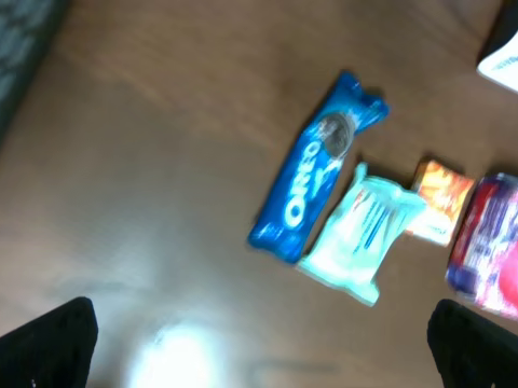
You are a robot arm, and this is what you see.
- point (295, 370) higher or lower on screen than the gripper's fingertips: lower
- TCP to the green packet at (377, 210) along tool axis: 22.5 cm
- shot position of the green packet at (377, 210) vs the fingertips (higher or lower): higher
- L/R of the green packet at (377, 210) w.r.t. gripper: right
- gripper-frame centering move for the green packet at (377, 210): right by 11.2 cm, then down by 8.9 cm
